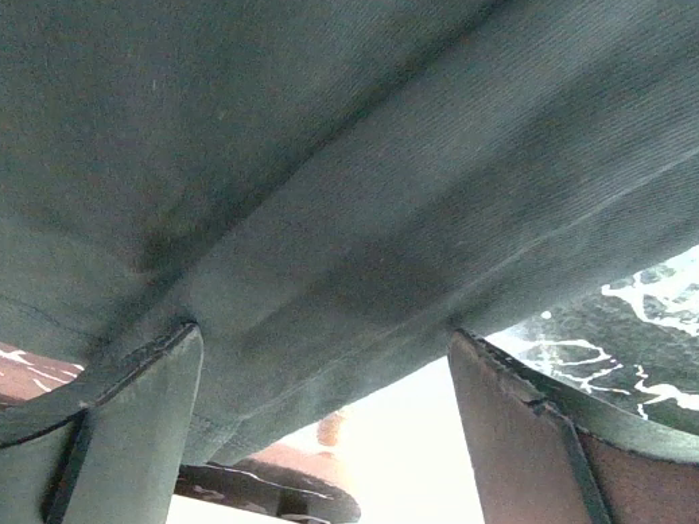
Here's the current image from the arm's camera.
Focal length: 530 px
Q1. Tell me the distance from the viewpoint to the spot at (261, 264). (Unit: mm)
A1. about 137 millimeters

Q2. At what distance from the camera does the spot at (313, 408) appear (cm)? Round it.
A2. about 18 centimeters

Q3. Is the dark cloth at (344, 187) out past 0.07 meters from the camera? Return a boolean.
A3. true

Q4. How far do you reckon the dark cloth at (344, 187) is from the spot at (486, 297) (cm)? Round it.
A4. about 5 centimeters

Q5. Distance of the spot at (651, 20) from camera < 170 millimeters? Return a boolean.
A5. true

